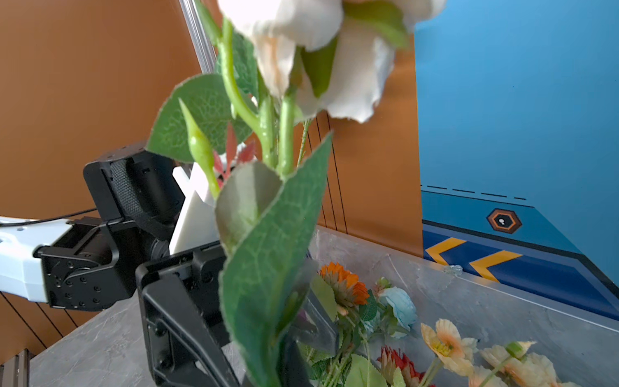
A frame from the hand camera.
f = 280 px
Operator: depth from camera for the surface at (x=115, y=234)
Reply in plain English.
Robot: The surface at (x=115, y=234) sits 23.1cm from the camera.
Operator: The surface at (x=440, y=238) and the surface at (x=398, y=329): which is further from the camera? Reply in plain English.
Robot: Of the surface at (x=440, y=238) and the surface at (x=398, y=329), the camera is farther from the surface at (x=440, y=238).
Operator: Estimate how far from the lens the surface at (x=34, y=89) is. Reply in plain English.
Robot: The z-distance from the camera to the surface at (x=34, y=89) is 54.9cm.
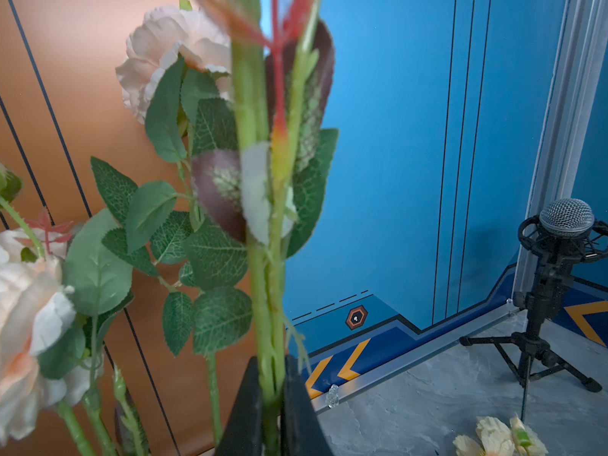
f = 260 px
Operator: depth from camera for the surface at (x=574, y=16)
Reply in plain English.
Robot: The surface at (x=574, y=16) sits 48.5cm from the camera.
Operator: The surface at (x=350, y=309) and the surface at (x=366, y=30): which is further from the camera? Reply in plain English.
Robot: Of the surface at (x=350, y=309) and the surface at (x=366, y=30), the camera is farther from the surface at (x=350, y=309).
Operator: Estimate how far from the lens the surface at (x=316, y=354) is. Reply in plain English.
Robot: The z-distance from the camera to the surface at (x=316, y=354) is 46.4cm.
